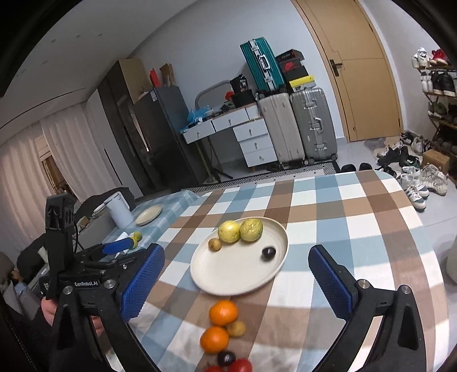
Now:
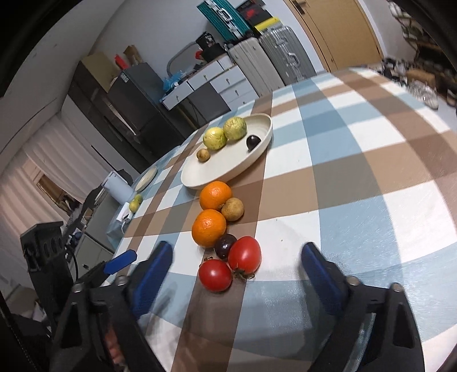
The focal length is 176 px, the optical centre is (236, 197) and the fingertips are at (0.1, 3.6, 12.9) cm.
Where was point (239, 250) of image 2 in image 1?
[238, 366]
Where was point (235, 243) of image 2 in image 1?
[235, 361]
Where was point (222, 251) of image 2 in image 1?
[223, 362]
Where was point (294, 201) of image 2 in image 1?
[286, 337]
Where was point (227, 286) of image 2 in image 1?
out of view
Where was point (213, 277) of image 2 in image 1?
out of view
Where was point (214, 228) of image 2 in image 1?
[219, 345]
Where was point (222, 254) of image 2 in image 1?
[223, 363]
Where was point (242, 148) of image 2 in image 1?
[254, 257]
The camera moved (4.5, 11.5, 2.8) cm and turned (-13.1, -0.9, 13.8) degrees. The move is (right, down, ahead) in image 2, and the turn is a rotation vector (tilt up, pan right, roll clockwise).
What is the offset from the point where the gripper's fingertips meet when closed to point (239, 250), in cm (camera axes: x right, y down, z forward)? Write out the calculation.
Match in image 1: (238, 366)
Lens distortion: too large to triangulate
Estimated depth ≈ 14.2 cm
Right of the camera = (x - centre x) × depth / focal length = (239 - 236) × 14.2 / 176 = 0.2 cm
Down from the camera = (y - centre y) × depth / focal length = (250 - 197) × 14.2 / 176 = 4.3 cm
From the fingertips = (right, down, depth) - fingertips = (0.2, 4.3, 14.2) - (0.1, 3.6, 12.9) = (0.1, 0.7, 1.3) cm
If I closed now, would that point be between the fingertips? maybe
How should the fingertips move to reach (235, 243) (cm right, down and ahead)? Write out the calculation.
Match in image 1: (235, 361)
Lens distortion: too large to triangulate
Estimated depth ≈ 15.3 cm
Right of the camera = (x - centre x) × depth / focal length = (235 - 236) × 15.3 / 176 = -0.1 cm
Down from the camera = (y - centre y) × depth / focal length = (243 - 197) × 15.3 / 176 = 4.0 cm
From the fingertips = (right, down, depth) - fingertips = (-0.1, 4.0, 15.3) - (0.1, 3.6, 12.9) = (-0.2, 0.4, 2.4) cm
If I closed now, would that point be between the fingertips? no
